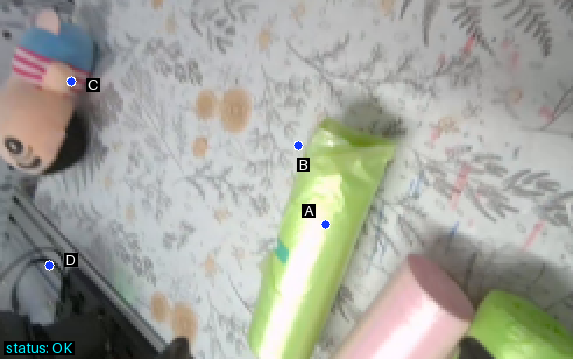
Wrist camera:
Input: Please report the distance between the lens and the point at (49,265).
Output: About 56.3 cm.
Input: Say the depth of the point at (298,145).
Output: The depth is 30.4 cm.
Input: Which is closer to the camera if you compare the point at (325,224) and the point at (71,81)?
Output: The point at (325,224), I think.
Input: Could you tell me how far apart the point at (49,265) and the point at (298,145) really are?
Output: The distance is about 44.6 cm.
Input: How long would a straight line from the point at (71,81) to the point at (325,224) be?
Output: Straight line: 38.3 cm.
